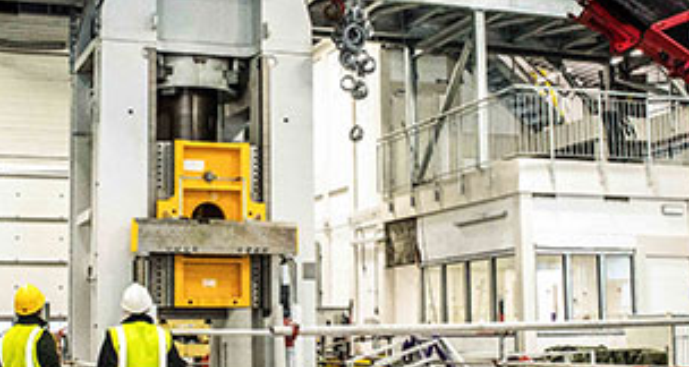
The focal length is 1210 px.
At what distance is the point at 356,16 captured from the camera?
12.4 meters

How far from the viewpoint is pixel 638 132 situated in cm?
2291

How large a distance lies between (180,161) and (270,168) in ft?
3.07

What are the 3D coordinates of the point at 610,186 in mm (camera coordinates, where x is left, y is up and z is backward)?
(-4472, -37, -20920)

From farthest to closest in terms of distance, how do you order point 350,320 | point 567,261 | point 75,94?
point 350,320, point 567,261, point 75,94

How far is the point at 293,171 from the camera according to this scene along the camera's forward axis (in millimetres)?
12361

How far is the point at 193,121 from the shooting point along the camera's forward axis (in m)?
12.6

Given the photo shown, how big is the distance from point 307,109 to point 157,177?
5.56 feet

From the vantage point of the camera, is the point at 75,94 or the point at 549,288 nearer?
the point at 75,94

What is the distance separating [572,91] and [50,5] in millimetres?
9210

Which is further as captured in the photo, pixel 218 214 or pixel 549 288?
pixel 549 288

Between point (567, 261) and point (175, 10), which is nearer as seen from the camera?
point (175, 10)

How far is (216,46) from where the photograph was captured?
12.6 m

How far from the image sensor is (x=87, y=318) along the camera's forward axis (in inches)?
525

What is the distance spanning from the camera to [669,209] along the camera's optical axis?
21355 millimetres

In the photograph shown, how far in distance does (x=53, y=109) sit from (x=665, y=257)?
13.0m

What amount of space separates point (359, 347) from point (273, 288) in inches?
475

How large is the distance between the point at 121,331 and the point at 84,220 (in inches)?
196

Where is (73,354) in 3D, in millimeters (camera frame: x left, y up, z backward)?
(2989, -1888, -13294)

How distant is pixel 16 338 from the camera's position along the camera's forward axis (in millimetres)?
8278

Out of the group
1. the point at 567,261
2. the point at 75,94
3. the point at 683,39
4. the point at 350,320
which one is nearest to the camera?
the point at 683,39

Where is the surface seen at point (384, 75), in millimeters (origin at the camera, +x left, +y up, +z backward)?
(-845, 2325, -26111)

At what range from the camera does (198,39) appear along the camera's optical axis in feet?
41.1
